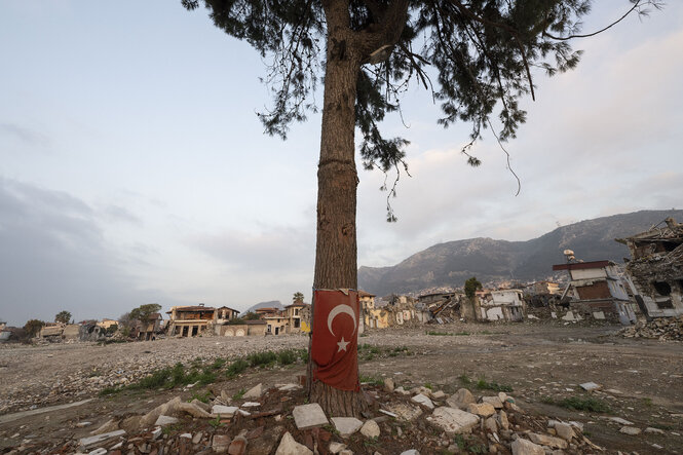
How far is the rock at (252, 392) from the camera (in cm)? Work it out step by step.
Endpoints: (242, 398), (262, 385)
Actual span ≈ 28.7 cm
Span in pixels = sqrt((262 - 242)^2 + (398 - 385)^2) = 24 px
Focal length ≈ 270 px
Depth = focal length * actual span / span in pixels = 270 * 28.7 / 24 = 322.9 cm
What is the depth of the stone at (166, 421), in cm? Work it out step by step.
Endpoints: (156, 420), (178, 420)
Actual span ≈ 20.0 cm
Span in pixels = 178 - 156 = 22 px
Depth = focal length * actual span / span in pixels = 270 * 20.0 / 22 = 245.5 cm
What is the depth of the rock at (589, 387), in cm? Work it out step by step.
Endpoints: (581, 388), (599, 384)
Actual span ≈ 30.4 cm
Span in pixels = sqrt((599 - 581)^2 + (388 - 384)^2) = 18 px
Depth = focal length * actual span / span in pixels = 270 * 30.4 / 18 = 456.0 cm
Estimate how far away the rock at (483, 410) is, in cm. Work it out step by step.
Endpoints: (468, 411), (495, 409)
Actual span ≈ 28.2 cm
Span in pixels = sqrt((495 - 468)^2 + (411 - 409)^2) = 27 px
Depth = focal length * actual span / span in pixels = 270 * 28.2 / 27 = 282.0 cm
